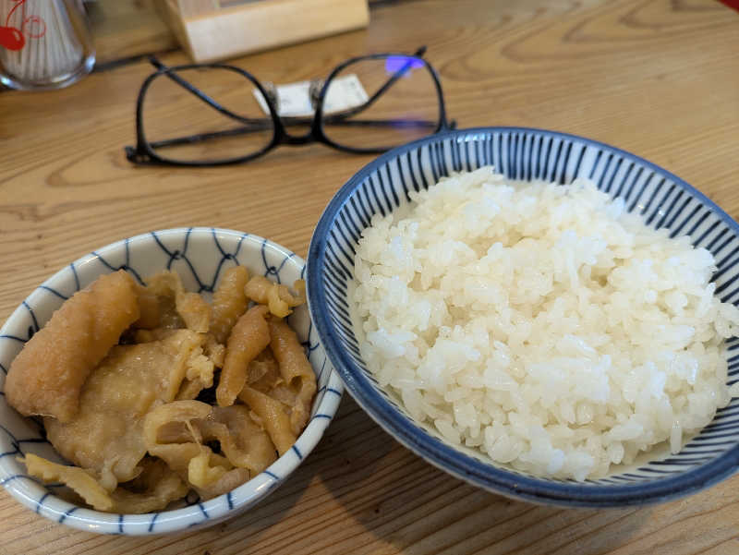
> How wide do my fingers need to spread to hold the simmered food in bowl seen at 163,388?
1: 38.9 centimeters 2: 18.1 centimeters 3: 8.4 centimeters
3
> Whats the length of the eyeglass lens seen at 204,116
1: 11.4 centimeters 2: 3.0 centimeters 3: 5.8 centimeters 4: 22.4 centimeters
3
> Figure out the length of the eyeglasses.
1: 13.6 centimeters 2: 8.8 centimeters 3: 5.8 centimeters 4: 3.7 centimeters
1
